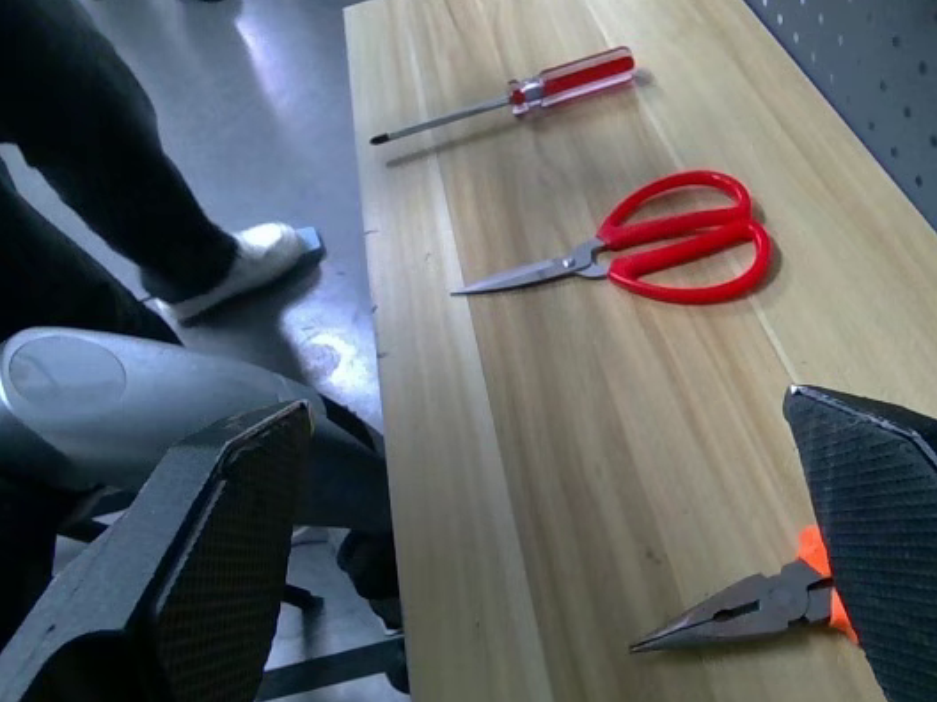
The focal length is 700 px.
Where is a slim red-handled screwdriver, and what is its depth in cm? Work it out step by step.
Position in the image: (590, 75)
Edges: (371, 142), (632, 62)
Span in pixels = √((632 - 371)² + (142 - 62)²) = 273 px
True span ≈ 18.2 cm
Depth = focal length × true span / span in pixels = 700 × 18.2 / 273 = 46.7 cm
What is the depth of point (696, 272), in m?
0.365
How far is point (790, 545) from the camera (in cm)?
27.5
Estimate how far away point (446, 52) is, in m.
0.536
